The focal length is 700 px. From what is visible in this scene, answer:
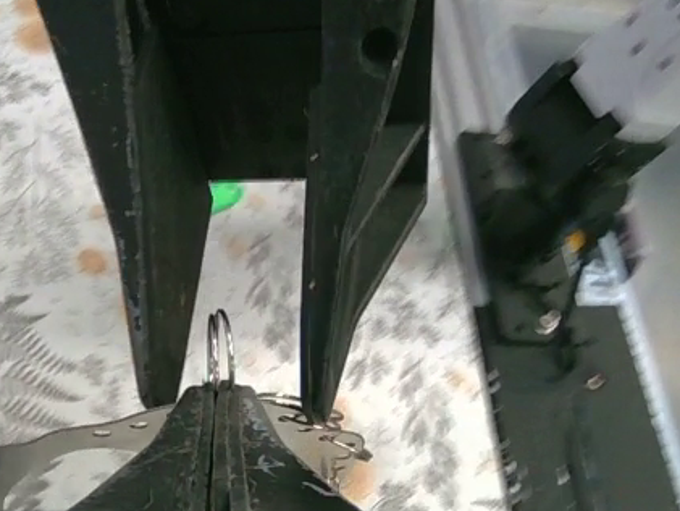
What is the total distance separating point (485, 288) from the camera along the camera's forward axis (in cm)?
55.2

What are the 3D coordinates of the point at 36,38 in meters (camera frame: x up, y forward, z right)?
(0.189, 0.583, -0.262)

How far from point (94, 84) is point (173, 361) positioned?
0.210 ft

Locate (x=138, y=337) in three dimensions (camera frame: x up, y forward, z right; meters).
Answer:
(-0.018, 0.151, -0.045)

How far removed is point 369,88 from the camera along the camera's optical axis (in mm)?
141

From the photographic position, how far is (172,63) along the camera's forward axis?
16.8 centimetres

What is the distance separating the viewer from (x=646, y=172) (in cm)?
66.3

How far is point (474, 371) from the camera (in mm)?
511

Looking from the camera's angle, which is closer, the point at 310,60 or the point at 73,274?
the point at 310,60

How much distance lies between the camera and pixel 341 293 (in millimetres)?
152

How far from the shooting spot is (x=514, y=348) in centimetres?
52.7

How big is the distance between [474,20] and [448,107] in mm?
129

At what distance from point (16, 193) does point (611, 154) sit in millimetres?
406

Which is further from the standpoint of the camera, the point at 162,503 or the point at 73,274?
the point at 73,274

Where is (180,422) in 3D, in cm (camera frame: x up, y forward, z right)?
(-2.7, 10.8, -2.6)

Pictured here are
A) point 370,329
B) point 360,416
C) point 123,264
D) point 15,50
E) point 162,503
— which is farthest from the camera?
point 15,50

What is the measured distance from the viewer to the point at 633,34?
434mm

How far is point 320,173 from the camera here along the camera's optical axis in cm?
14.4

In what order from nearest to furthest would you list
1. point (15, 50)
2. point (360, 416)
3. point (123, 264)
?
point (123, 264)
point (360, 416)
point (15, 50)

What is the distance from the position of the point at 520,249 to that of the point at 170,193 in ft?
1.400

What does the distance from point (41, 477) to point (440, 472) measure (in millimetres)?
256

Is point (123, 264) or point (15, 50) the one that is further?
point (15, 50)

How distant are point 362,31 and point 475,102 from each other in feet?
1.801
